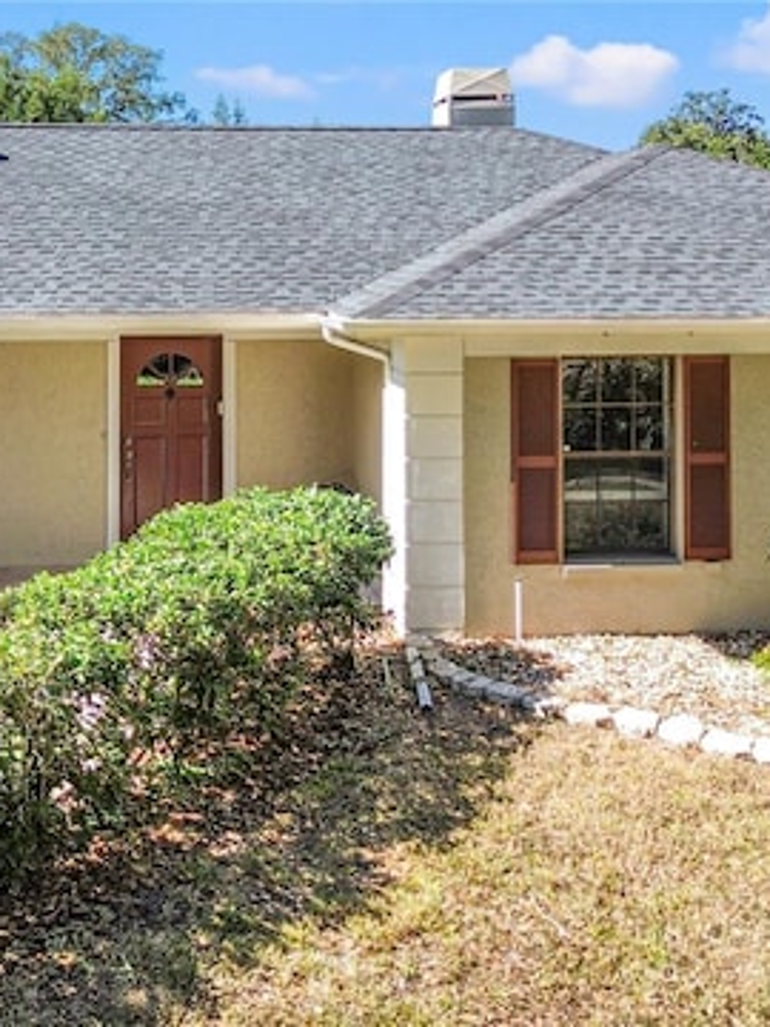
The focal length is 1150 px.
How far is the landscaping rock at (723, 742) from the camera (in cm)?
638.7
